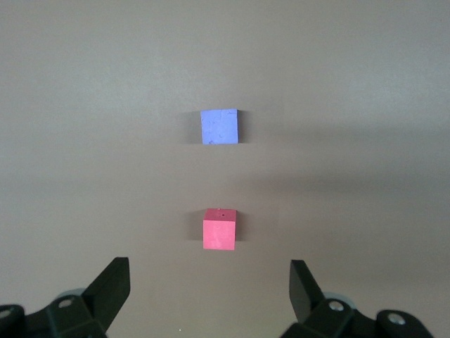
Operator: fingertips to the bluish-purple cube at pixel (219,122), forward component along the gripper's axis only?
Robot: 312 millimetres
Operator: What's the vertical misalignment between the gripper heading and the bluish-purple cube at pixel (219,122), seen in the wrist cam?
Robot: Up: 119 millimetres
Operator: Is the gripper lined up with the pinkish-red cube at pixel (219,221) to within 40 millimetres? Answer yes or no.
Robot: No
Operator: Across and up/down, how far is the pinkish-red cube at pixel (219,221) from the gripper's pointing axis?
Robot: Left: 4 millimetres, then down: 60 millimetres
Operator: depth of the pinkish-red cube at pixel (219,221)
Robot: 509 millimetres
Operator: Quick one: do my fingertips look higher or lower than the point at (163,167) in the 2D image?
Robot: Lower
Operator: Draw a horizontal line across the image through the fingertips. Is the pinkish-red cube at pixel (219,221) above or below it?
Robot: Above
